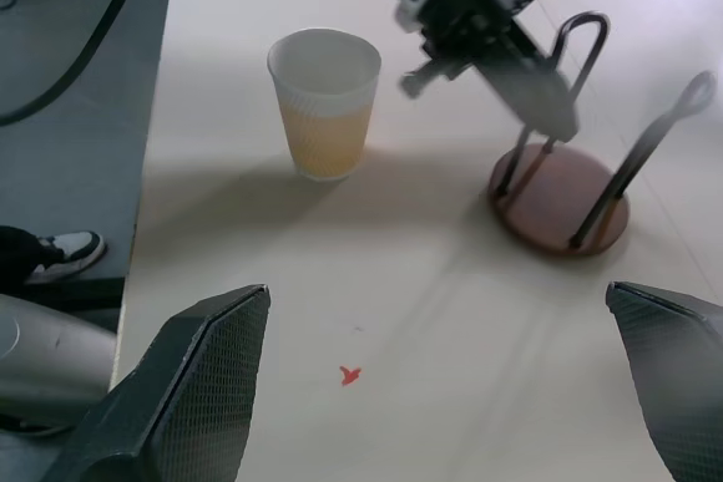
(1) Is it accurate to tell a viewer of this photo that the paper cup sits on the right side of the sneaker?
Solution: Yes
(2) Suppose a toss meant for the sneaker hit the paper cup instead. Did it go wide to the left or right of the target, as seen by the camera?
Solution: Right
(3) Is the claim 'the sneaker is nearer the camera than the paper cup' false?
Solution: Yes
(4) In a depth visualization where nearer surfaces are drawn brighter, which would appear darker, the paper cup or the sneaker?
Solution: The sneaker
(5) If this image were a map with north pointing up, which of the sneaker or the paper cup would lie further north?
Solution: The paper cup
